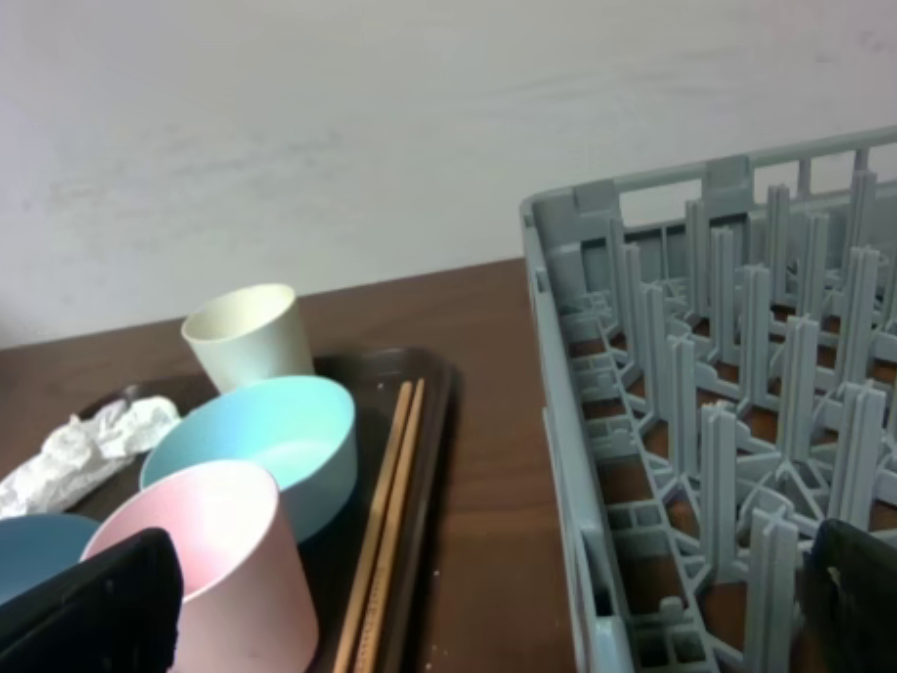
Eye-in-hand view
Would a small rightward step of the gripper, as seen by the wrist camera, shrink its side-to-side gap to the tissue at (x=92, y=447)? no
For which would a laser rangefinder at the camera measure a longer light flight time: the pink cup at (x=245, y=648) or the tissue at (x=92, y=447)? the tissue
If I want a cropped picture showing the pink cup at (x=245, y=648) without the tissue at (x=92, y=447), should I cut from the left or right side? left
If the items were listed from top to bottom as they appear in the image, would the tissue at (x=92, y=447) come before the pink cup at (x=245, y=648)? yes
